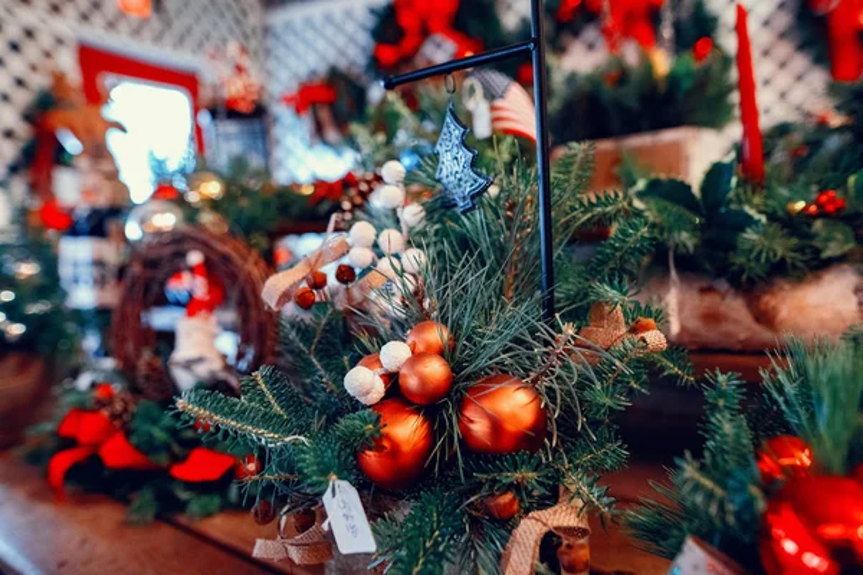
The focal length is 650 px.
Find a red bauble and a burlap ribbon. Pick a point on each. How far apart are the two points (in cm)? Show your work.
Red bauble: pixel (397, 446), depth: about 44.1 cm
Burlap ribbon: pixel (619, 331), depth: about 48.5 cm
Offset across the image: about 17.9 cm
Depth offset = 48.5 - 44.1 = 4.4 cm
Total distance = sqrt(offset across the image^2 + depth offset^2) = sqrt(17.9^2 + 4.4^2) = 18.4 cm
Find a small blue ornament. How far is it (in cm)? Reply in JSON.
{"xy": [458, 166], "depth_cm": 52.2}
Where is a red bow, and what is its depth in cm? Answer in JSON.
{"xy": [94, 443], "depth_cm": 83.8}
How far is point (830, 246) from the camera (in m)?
0.64
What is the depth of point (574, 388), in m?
0.51
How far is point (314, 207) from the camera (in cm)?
105.1
